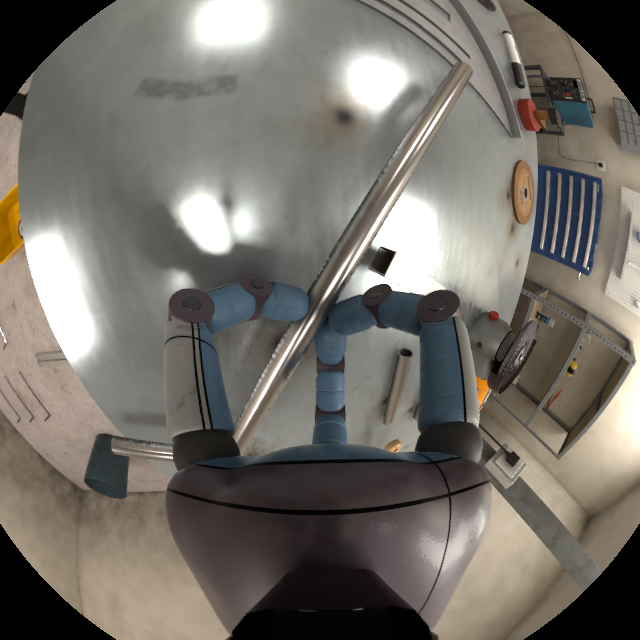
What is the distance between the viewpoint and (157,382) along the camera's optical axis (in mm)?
139

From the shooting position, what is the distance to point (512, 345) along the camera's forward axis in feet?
0.641

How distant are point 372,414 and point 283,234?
0.234 metres

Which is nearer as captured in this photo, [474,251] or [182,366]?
[182,366]

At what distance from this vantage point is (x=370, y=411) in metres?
0.259

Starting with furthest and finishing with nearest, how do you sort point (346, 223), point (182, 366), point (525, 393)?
1. point (525, 393)
2. point (346, 223)
3. point (182, 366)

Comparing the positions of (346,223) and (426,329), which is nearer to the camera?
(426,329)

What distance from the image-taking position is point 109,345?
0.112 metres

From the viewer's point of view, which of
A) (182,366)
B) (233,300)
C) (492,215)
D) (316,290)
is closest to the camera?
(182,366)

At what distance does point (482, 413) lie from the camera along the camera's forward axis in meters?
2.195

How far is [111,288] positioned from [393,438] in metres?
0.411

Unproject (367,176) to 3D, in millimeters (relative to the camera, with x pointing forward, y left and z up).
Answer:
(131, -32, 97)

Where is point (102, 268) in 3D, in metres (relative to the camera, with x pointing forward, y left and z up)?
(0.092, 0.133, 0.031)

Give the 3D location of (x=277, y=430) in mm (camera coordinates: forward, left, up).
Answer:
(212, 43, -113)

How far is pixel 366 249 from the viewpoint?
11.0 cm

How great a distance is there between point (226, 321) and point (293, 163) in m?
0.099

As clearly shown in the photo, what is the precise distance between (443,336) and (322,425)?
0.266 ft

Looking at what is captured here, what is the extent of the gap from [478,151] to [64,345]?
40.8 cm

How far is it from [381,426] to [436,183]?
302mm

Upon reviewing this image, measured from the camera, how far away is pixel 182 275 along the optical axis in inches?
4.63

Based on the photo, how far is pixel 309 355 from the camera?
0.595 ft

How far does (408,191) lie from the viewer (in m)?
0.147

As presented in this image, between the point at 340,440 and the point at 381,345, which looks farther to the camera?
the point at 381,345
